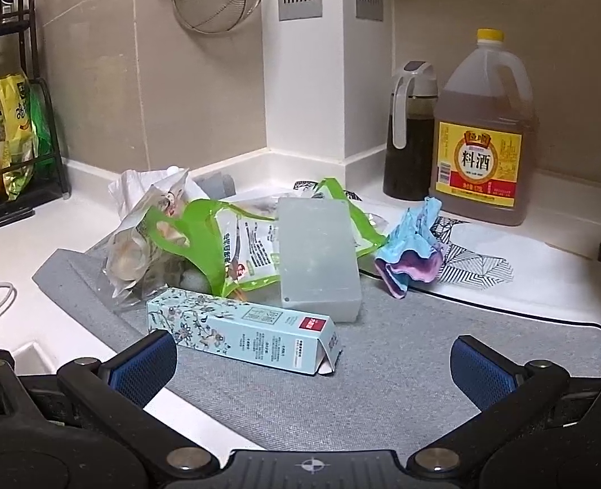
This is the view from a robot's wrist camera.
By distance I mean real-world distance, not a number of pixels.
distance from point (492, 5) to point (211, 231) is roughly 50.7 centimeters
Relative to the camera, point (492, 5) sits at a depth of 49.9 centimeters.
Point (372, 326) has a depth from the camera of 32.8 centimeters.
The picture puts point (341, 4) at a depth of 50.6 centimeters.
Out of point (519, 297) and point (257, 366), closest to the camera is point (257, 366).
